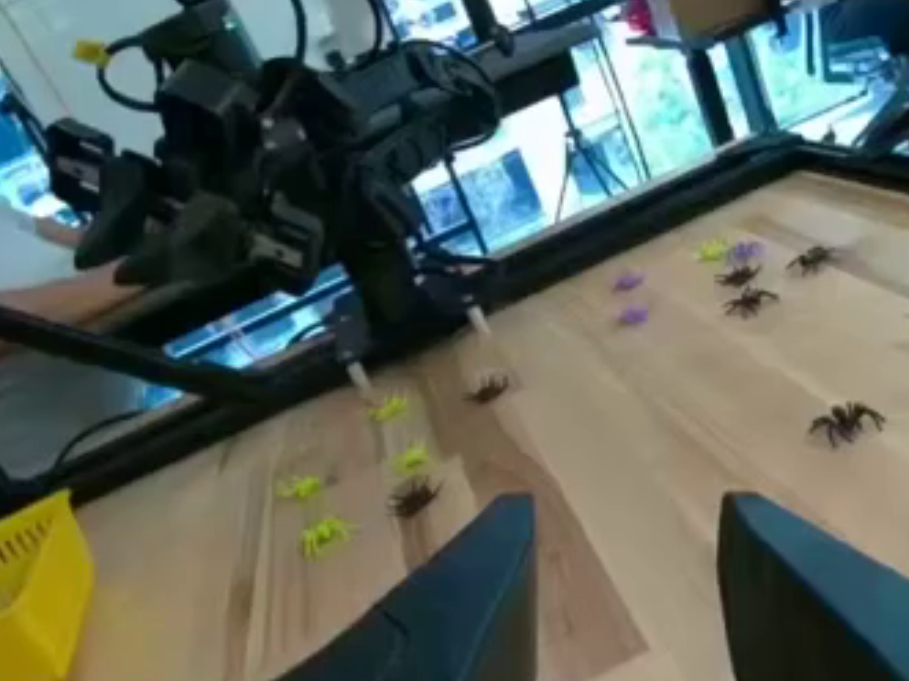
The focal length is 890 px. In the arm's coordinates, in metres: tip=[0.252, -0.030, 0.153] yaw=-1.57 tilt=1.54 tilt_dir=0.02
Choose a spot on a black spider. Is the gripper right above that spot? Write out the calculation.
Black spider: pixel (844, 421)
Spot straight below the gripper: below the image
Offset right in the image: about 0.071 m
Offset up in the image: about 0.286 m
Image right, in the arm's axes = (cos(yaw), sin(yaw)) = (cos(-1.57), sin(-1.57)) = (0.001, -1.000)
Image up, in the arm's axes = (-sin(yaw), cos(yaw)) = (1.000, 0.001)
Move = offset right * image right + offset up * image up = 0.071 * (0.001, -1.000) + 0.286 * (1.000, 0.001) = (0.286, -0.071) m
Goal = tip + move = (0.252, -0.030) + (0.286, -0.071) = (0.538, -0.101) m
Distance to move = sqrt(0.286^2 + (-0.071)^2) = 0.295 m
Lined up (within 0.02 m)? 0.295 >= 0.02, so no
